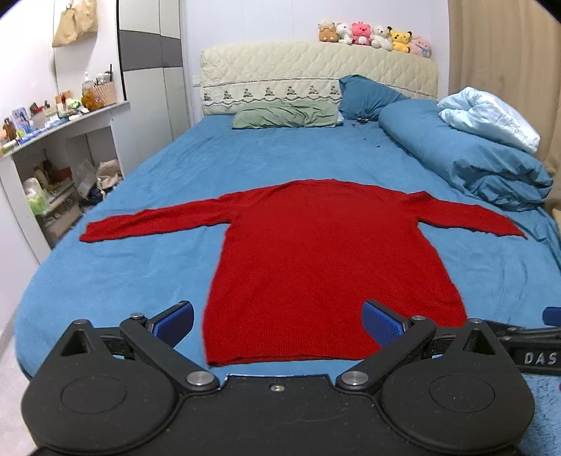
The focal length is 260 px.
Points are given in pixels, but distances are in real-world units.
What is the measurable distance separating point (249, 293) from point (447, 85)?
6.743 ft

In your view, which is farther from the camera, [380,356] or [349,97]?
[349,97]

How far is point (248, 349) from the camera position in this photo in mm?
310

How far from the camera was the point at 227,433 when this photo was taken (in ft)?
0.141

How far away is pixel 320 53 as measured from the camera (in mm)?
1477

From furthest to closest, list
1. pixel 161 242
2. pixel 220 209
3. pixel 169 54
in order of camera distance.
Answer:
pixel 169 54 → pixel 220 209 → pixel 161 242

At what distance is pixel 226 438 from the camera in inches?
1.62

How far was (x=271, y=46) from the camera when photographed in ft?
4.827

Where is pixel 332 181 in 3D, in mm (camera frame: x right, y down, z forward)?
(164, -184, 753)

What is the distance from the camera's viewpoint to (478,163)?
2.026ft

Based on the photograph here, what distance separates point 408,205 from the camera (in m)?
0.621

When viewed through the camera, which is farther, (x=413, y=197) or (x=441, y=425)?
(x=413, y=197)

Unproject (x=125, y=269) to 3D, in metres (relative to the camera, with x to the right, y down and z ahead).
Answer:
(-0.307, 0.053, 0.458)

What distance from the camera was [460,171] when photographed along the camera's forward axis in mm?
659

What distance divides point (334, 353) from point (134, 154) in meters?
1.306

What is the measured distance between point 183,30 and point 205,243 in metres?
2.004

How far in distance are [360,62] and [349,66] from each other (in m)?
0.089

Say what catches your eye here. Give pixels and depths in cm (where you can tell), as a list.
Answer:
- pale blue cloth [491, 116]
- blue bed sheet [147, 281]: 43.4 cm
- red long-sleeved sweater [326, 253]: 47.1 cm
- green pillow [284, 116]: 139.0 cm
- bunched blue duvet [466, 158]: 63.3 cm
